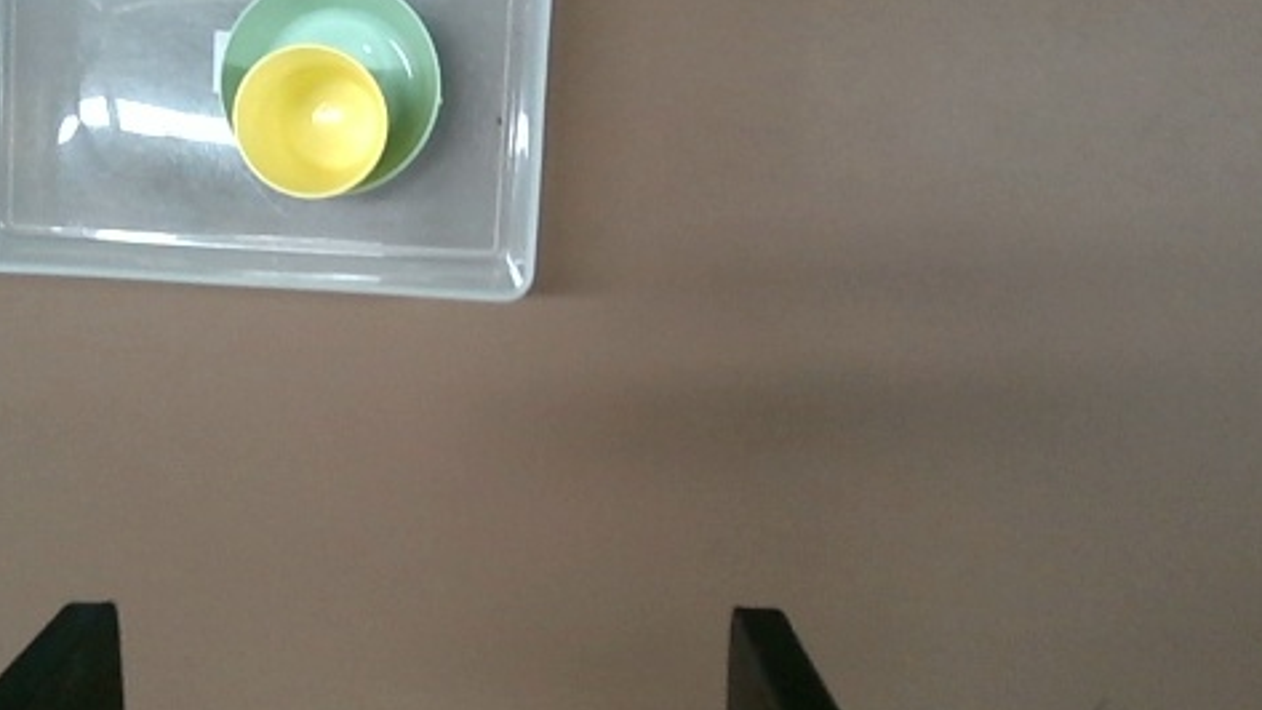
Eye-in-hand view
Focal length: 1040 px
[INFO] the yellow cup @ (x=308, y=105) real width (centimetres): 7
